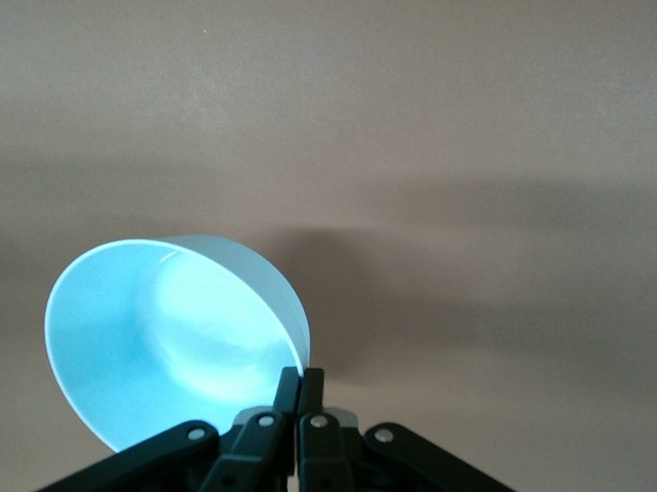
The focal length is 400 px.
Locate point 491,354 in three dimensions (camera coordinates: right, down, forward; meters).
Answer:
(0.114, 0.076, 0.282)

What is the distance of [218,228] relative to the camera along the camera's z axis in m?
0.283

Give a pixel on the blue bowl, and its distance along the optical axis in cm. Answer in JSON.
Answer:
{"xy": [154, 338], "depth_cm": 19.6}

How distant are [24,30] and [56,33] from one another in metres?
0.023

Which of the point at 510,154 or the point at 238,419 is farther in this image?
the point at 510,154

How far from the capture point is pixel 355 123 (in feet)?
0.830

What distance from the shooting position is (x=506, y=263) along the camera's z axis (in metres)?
0.264

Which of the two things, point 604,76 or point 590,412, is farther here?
point 590,412

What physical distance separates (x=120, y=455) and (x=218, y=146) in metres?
0.208

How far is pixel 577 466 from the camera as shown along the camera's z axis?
0.297 meters

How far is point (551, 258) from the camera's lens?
259 mm

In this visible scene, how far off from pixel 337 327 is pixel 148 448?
195 millimetres

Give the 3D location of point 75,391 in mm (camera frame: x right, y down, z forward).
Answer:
(-108, 61, 166)

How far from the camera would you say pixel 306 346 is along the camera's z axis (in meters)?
0.163

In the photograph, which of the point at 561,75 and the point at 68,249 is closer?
the point at 561,75

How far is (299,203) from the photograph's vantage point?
27.1cm

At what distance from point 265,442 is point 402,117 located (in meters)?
0.205

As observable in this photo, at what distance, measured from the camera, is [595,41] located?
0.737 ft
